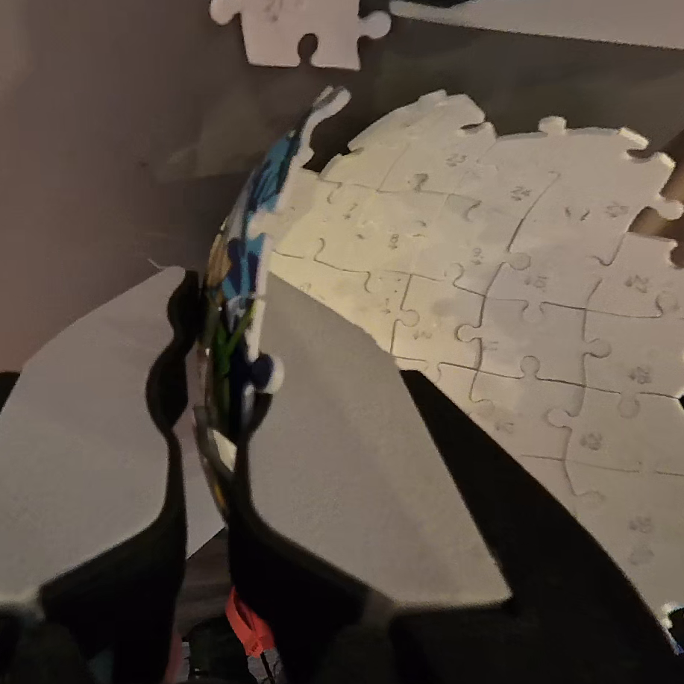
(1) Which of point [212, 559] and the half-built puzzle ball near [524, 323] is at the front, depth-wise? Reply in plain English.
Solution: Going with the half-built puzzle ball near [524, 323].
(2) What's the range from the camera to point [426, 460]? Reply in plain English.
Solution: Looks like 8.4 centimetres.
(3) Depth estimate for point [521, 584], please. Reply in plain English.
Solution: The depth is 7.1 centimetres.
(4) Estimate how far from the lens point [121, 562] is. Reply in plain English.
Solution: The depth is 6.4 centimetres.
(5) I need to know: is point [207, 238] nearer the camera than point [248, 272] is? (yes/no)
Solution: no
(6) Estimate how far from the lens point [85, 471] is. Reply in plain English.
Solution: I'd say 7.2 centimetres.
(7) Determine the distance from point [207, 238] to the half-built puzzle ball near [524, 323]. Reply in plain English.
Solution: They're about 9.6 centimetres apart.
